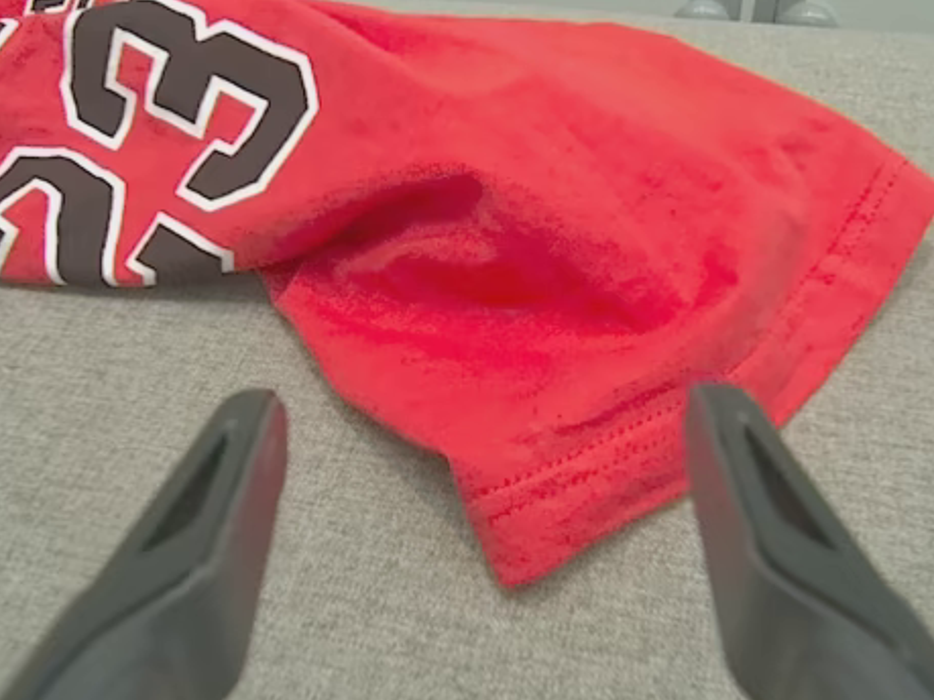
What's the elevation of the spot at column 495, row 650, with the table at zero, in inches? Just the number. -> 0.0
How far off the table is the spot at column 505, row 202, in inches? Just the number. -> 1.6
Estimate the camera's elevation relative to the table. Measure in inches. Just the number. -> 6.4
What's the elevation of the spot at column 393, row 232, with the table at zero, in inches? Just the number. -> 1.0
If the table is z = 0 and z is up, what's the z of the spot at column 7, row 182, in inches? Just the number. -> 0.8
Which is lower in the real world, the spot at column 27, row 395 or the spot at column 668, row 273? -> spot at column 27, row 395
